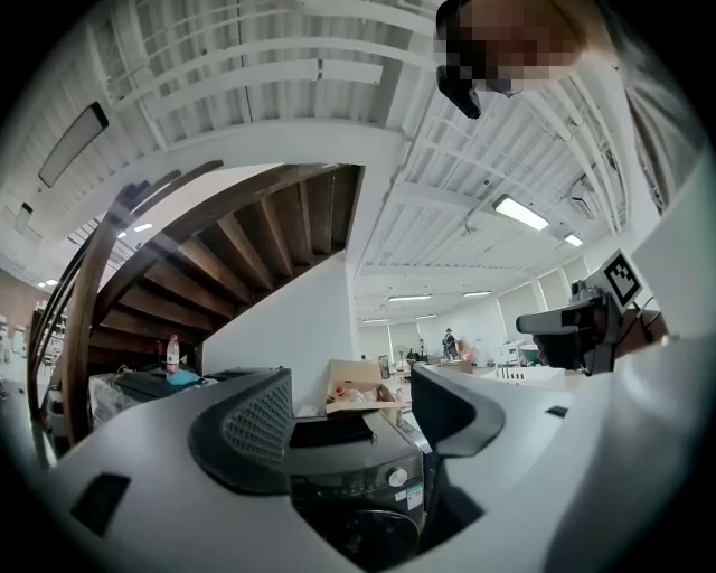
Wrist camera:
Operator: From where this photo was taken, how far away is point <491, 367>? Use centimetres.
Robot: ~460.2 centimetres
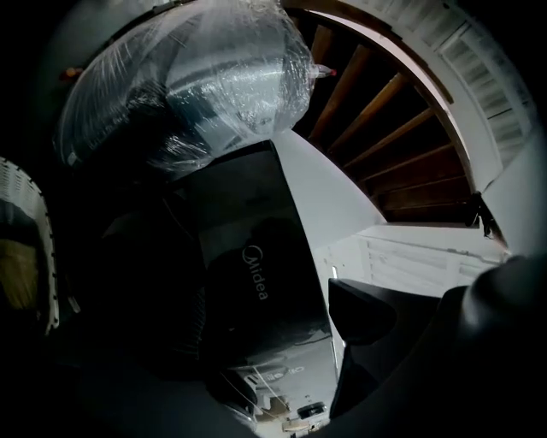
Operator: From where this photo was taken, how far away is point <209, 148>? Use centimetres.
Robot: ~45.4 centimetres
